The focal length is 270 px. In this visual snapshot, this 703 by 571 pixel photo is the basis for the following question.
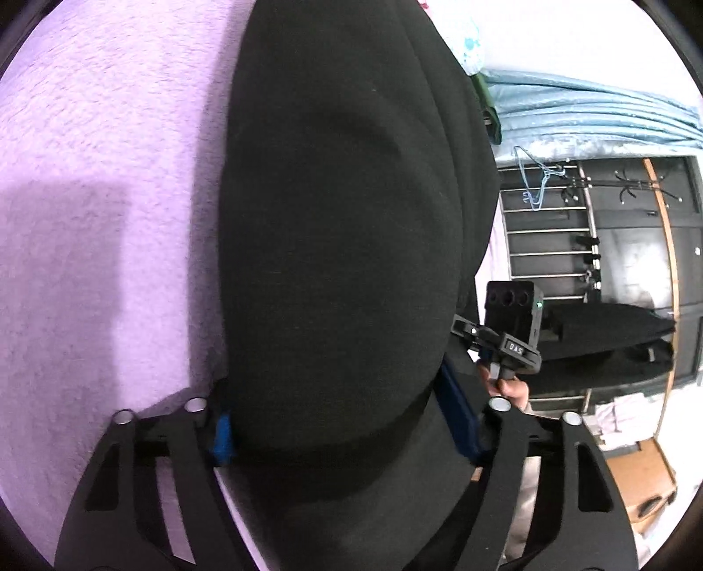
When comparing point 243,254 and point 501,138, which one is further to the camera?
point 501,138

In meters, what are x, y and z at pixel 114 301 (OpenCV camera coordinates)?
(-0.075, 0.005, 0.063)

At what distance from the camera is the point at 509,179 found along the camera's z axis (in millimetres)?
1283

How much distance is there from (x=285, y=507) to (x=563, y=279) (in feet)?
5.523

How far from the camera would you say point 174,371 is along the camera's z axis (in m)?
0.082

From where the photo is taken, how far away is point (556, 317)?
905 mm

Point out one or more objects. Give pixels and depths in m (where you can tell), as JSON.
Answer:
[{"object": "black garment", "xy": [343, 229], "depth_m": 0.077}, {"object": "blue curtain", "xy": [593, 119]}, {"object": "blue hanger", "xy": [534, 180]}, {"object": "metal rack", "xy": [549, 237], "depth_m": 1.207}]

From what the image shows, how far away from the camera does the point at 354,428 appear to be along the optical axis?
0.081 metres

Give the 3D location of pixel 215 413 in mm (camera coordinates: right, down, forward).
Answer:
(-46, 45, 80)

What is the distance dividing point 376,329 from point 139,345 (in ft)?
0.266

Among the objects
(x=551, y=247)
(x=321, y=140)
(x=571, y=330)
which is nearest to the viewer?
(x=321, y=140)

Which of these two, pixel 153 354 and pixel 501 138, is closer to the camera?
pixel 153 354

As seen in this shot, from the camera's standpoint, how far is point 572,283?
114.5 centimetres

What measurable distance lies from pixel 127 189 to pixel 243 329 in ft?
0.213

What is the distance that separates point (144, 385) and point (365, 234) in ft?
0.303

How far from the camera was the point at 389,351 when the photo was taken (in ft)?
0.273

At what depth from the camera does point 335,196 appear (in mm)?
76

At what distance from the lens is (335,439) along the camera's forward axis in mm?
79
